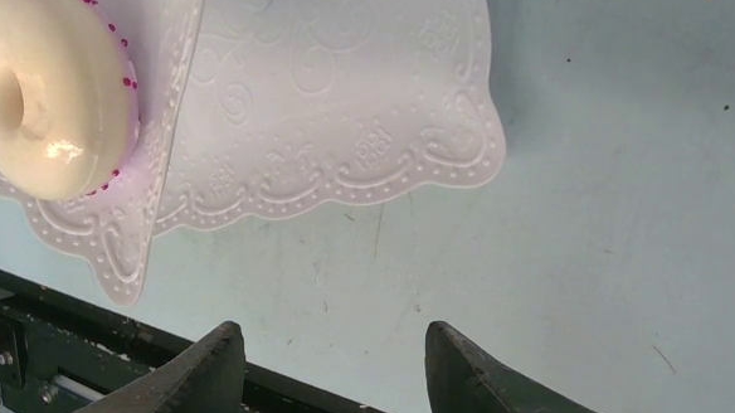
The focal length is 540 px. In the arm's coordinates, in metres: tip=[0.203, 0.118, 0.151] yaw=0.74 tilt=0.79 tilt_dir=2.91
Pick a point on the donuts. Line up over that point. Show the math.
Donuts: at (47, 90)
Spot straight below the gripper: (481, 232)
Offset right in the image: about -0.082 m
Offset up in the image: about 0.066 m
Image right, in the arm's axes = (cos(yaw), sin(yaw)) = (cos(0.74), sin(0.74)) = (0.738, 0.674)
Image up, in the arm's axes = (-sin(yaw), cos(yaw)) = (-0.674, 0.738)
Move = offset right * image right + offset up * image up = -0.082 * (0.738, 0.674) + 0.066 * (-0.674, 0.738) = (-0.105, -0.007) m
New position = tip + move = (0.203, 0.118) + (-0.105, -0.007) = (0.098, 0.111) m
Distance to move = sqrt((-0.105)^2 + (-0.007)^2) = 0.105 m
Already lined up (within 0.02 m)? 0.105 >= 0.02, so no
